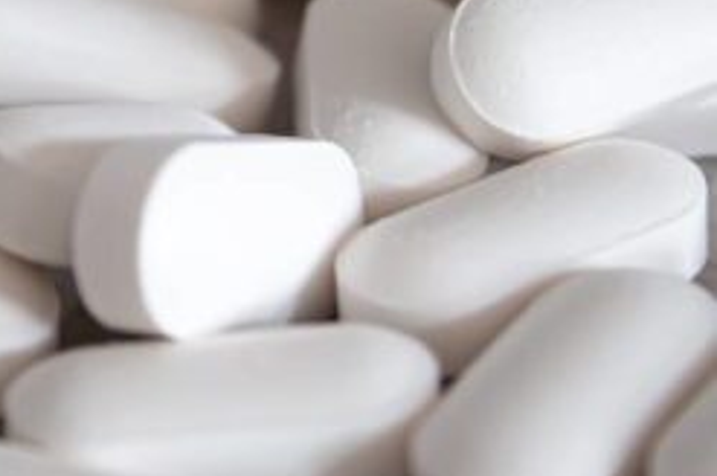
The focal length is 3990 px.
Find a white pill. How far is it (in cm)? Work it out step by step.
Position in the image: (236, 410)
Edges: (7, 413), (433, 401)
Size in the image = √((433 − 7)² + (413 − 401)²) = 426 px
Real size ≈ 1.7 cm
Distance = focal length × real size / size in the image = 3990 × 1.7 / 426 = 15.9 cm
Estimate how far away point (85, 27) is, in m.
0.180
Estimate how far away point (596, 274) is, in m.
0.164
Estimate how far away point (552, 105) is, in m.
0.171
